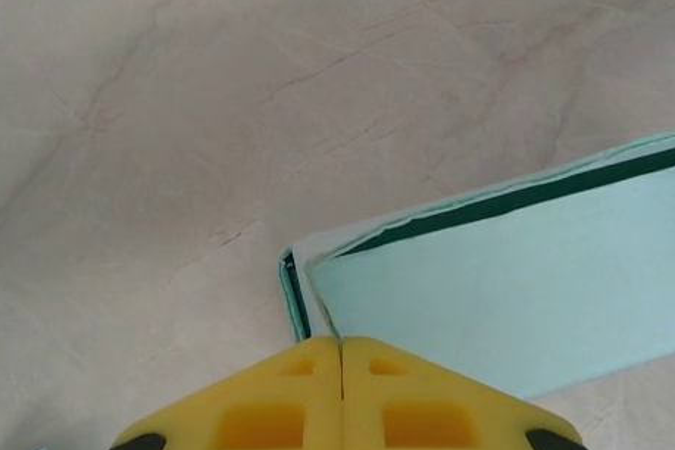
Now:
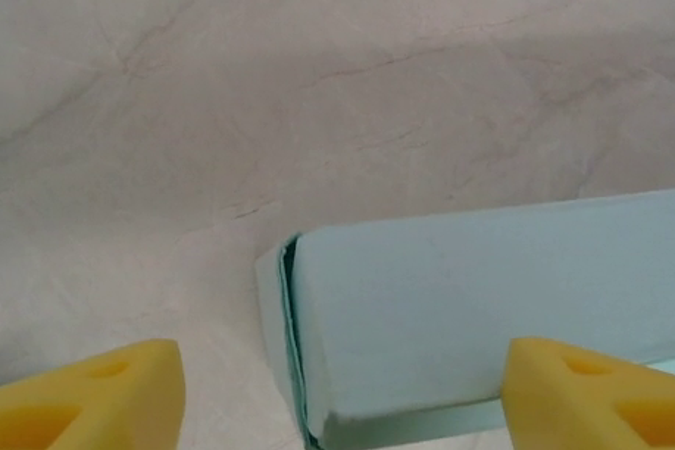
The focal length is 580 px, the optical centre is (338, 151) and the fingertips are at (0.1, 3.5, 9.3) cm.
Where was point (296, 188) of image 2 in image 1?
[274, 204]
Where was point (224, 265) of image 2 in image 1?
[220, 293]
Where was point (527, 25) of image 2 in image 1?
out of view
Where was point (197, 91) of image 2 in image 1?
[160, 132]
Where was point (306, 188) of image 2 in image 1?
[284, 202]
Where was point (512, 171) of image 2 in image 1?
[484, 139]
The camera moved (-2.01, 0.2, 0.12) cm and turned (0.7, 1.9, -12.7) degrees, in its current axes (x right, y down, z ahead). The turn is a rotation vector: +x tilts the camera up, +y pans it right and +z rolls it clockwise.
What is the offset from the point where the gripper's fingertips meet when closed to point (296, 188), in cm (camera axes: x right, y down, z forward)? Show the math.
In image 1: (274, 204)
Lens distortion: small
Without the rotation = (274, 204) rotated by (-0.7, -1.9, 12.7) degrees = (244, 194)
Parallax in x = 244 - 296 = -52 px
Pixels from centre = 244 - 338 = -94 px
Depth = (focal length * move right - pixels from centre * move ahead) / parallax = (580 * (-2.01) - (-94) * 0.12) / (-52) = (-1165.8 - (-11.28)) / (-52) = -1154.52 / (-52) = 22.2 cm
Right of the camera = (x - centre x) * depth / focal length = (296 - 338) * 22.2 / 580 = -1.6 cm
Down from the camera = (y - centre y) * depth / focal length = (188 - 151) * 22.2 / 580 = 1.4 cm
Offset = (right, down, depth) - fingertips = (-1.6, 1.4, 22.2) - (0.1, 3.5, 9.3) = (-1.7, -2.1, 12.9) cm
Is that point where the fingertips would close? no
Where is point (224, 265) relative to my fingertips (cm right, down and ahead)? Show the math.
In image 1: (220, 293)
Lens distortion: small
Without the rotation = (220, 293) rotated by (-0.7, -1.9, 12.7) degrees = (170, 270)
Parallax in x = 170 - 224 = -54 px
Pixels from centre = 170 - 338 = -168 px
Depth = (focal length * move right - pixels from centre * move ahead) / parallax = (580 * (-2.01) - (-168) * 0.12) / (-54) = (-1165.8 - (-20.16)) / (-54) = -1145.64 / (-54) = 21.2 cm
Right of the camera = (x - centre x) * depth / focal length = (224 - 338) * 21.2 / 580 = -4.2 cm
Down from the camera = (y - centre y) * depth / focal length = (265 - 151) * 21.2 / 580 = 4.2 cm
Offset = (right, down, depth) - fingertips = (-4.2, 4.2, 21.2) - (0.1, 3.5, 9.3) = (-4.3, 0.7, 11.9) cm
Is that point where the fingertips would close? no
